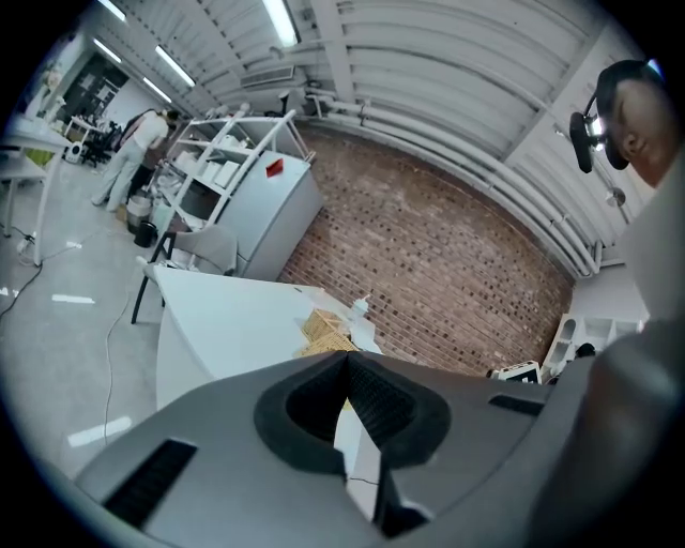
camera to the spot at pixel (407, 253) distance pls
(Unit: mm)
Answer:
Approximately 1480 mm.
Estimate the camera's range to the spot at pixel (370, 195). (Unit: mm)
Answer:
1599 mm, roughly.
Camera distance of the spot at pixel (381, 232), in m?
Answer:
It's 1.539 m away.
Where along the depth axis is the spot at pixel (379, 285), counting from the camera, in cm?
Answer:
The camera is 148.9 cm from the spot at pixel (379, 285).
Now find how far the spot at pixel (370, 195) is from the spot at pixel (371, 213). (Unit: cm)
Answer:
I'd say 21.5 cm.
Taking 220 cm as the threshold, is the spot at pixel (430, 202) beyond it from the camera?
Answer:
no
